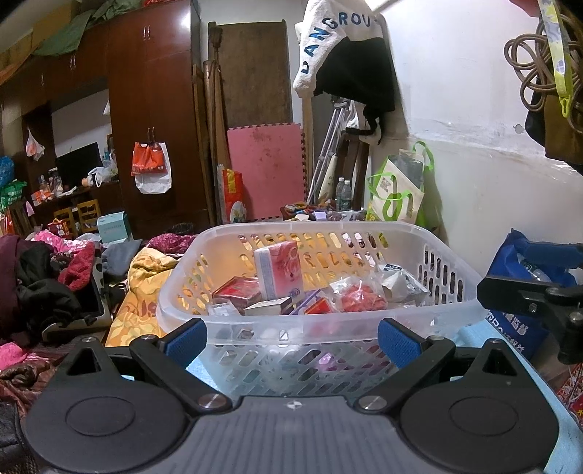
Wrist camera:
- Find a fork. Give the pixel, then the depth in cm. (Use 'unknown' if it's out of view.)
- unknown
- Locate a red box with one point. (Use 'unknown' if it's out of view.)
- x=237, y=292
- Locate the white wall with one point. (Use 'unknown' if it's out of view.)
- x=474, y=109
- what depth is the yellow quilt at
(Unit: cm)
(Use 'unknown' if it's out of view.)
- about 90.3 centimetres
